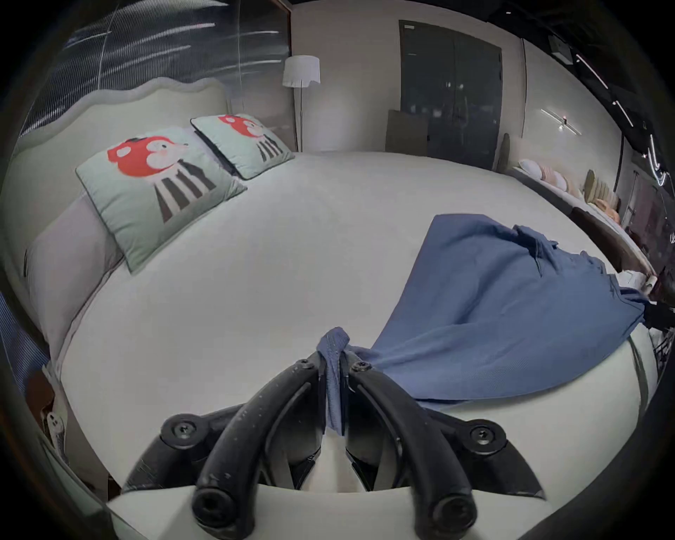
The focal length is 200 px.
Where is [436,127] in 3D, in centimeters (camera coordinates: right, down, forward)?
(127.4, -185.3, 196.7)

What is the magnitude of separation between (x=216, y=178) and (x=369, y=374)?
22.94 inches

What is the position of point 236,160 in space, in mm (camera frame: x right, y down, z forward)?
(-395, -426, 640)

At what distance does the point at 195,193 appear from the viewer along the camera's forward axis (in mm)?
386

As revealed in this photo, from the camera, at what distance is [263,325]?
20.4cm

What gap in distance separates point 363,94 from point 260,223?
2.574m

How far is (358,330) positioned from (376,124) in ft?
8.870

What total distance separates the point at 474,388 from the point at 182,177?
0.644 meters

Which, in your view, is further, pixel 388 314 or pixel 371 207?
pixel 371 207

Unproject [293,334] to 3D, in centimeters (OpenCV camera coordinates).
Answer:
(-4.6, 6.7, 19.6)

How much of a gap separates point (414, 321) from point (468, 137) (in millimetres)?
3047

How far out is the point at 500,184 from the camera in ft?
2.274

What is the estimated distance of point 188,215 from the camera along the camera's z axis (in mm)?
376

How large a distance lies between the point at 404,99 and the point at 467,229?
264.2 centimetres

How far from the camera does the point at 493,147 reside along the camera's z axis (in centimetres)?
190.7

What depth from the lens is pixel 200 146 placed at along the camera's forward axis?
597 millimetres

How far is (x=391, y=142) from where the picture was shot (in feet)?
5.068

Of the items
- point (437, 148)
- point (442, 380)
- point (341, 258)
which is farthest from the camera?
point (437, 148)

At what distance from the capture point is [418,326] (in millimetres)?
181

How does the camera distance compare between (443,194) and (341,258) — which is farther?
(443,194)

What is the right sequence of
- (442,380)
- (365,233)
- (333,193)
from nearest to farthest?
1. (442,380)
2. (365,233)
3. (333,193)

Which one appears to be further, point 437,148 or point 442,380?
point 437,148

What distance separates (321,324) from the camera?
20.4cm
